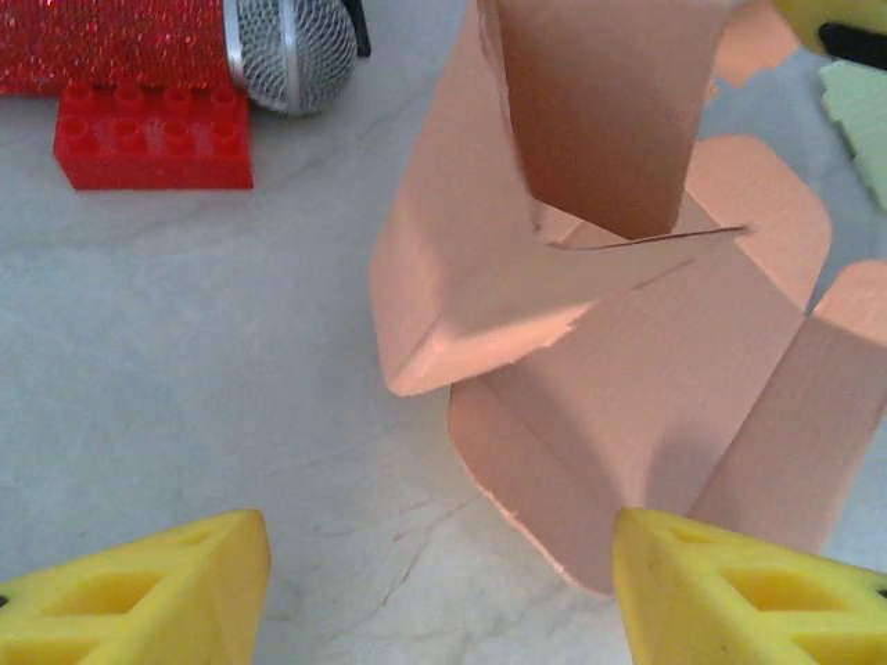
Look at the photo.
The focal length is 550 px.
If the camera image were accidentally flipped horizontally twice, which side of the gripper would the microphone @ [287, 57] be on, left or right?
left
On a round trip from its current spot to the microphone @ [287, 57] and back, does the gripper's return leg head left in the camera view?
no
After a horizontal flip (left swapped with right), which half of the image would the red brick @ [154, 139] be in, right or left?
right
